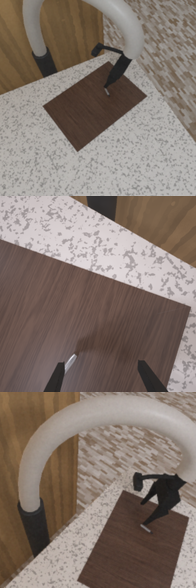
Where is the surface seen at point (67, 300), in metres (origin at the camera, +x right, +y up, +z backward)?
(-0.044, -0.009, -0.182)

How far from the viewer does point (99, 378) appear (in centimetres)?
16.4

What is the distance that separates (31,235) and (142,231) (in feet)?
1.826

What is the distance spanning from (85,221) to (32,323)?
174mm

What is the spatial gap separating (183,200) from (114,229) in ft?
1.192

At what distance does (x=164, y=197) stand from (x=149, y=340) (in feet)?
1.570

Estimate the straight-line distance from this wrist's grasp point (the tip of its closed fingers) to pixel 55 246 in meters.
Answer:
0.178

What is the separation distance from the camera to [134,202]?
0.504m

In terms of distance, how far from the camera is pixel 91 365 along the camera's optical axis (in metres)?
0.167

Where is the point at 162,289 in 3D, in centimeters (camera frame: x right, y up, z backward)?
(8.8, 0.6, -17.9)

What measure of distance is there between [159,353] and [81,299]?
0.400ft

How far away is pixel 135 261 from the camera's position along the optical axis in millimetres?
187

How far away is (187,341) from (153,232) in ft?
1.791

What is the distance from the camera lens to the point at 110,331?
172 millimetres

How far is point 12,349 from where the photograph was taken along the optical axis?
6.89 inches

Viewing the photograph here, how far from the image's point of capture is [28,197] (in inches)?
8.49

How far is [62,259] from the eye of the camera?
0.637 feet

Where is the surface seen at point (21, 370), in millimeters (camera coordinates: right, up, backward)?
(-104, -104, -170)

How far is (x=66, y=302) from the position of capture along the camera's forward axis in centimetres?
18.1
